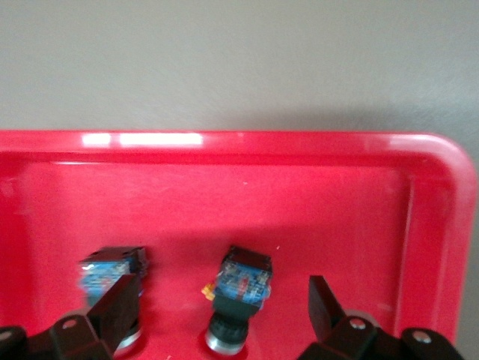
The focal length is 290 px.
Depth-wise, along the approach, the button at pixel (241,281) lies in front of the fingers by 2.4 centimeters.
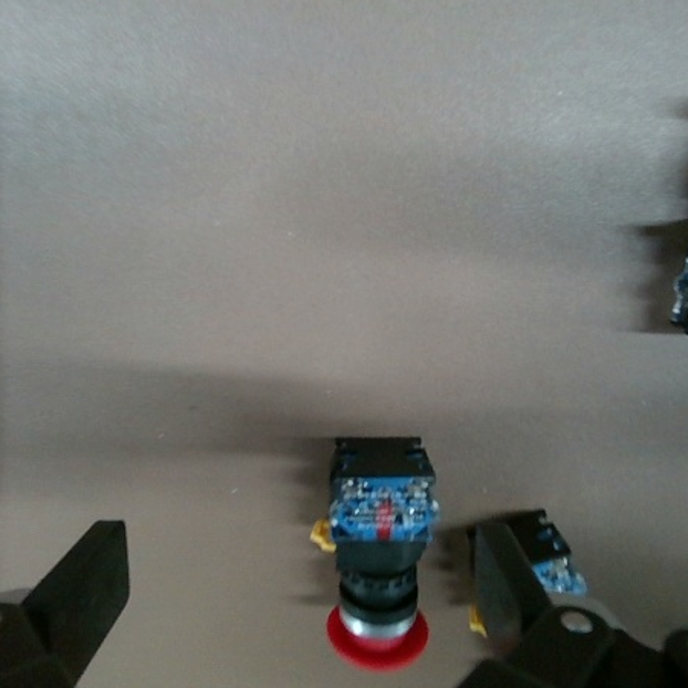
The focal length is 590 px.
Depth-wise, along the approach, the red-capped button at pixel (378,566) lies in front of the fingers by 3.9 centimeters.
